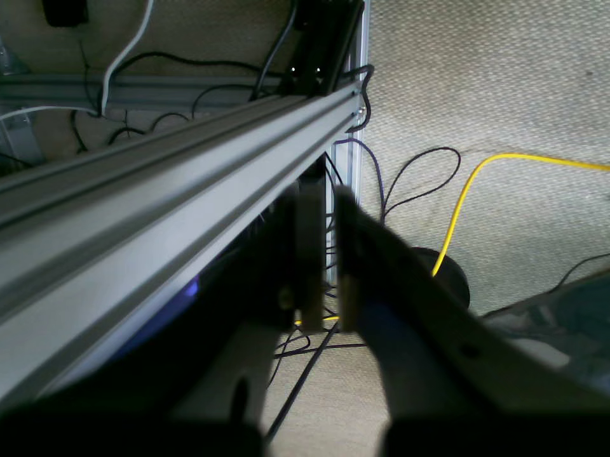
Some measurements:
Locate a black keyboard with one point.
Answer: No black keyboard visible
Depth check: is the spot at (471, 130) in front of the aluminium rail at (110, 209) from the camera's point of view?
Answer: No
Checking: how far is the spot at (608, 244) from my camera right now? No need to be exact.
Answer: ~54 centimetres
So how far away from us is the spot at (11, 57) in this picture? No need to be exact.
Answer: ~72 centimetres
